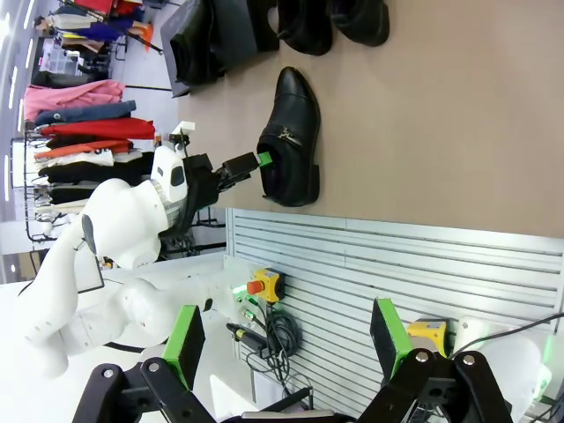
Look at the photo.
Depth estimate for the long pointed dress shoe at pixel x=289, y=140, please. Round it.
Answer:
The camera is 54 cm from the long pointed dress shoe at pixel x=289, y=140.
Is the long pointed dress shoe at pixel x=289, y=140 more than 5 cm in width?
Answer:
Yes.
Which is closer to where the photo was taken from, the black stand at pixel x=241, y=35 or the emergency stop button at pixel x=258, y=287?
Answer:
The closer one is the black stand.
